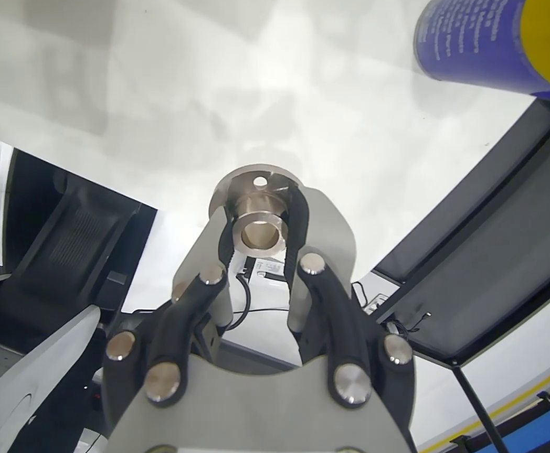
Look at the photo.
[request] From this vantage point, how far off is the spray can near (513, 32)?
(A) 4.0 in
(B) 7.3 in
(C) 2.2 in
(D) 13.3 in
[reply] (A) 4.0 in
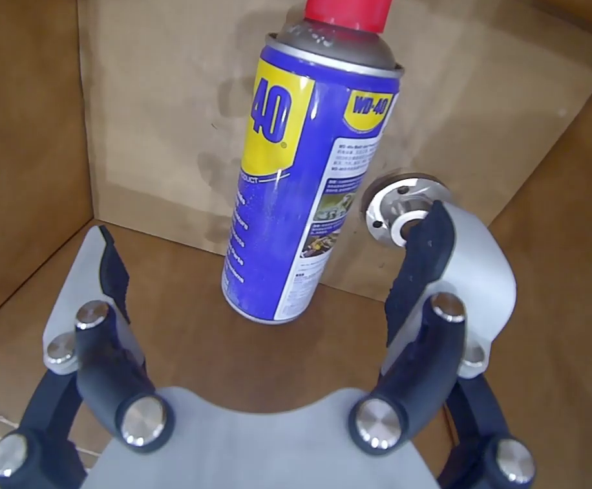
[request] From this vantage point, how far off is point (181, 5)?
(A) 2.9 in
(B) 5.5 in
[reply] (B) 5.5 in
